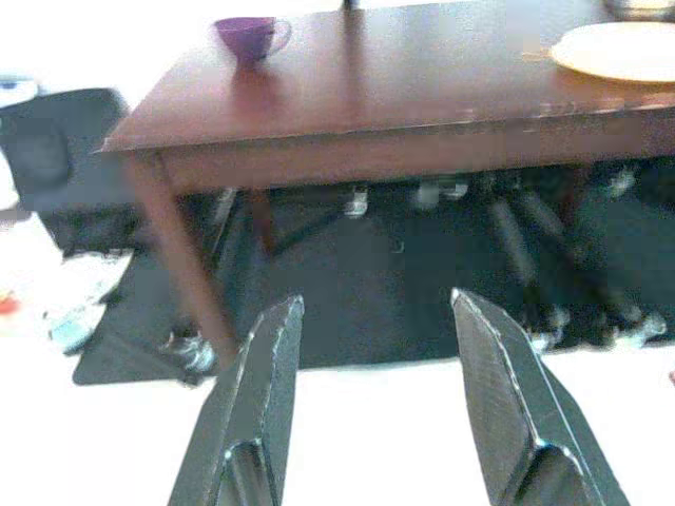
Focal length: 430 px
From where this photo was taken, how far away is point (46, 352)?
It's roughly 105.9 cm from the lens.
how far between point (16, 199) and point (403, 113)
They're about 126.2 cm apart.
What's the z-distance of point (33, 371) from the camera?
Around 102.1 cm.
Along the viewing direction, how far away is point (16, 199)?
I'd say 125.0 cm.
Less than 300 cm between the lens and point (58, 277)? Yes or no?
yes
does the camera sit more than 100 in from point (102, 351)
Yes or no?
no
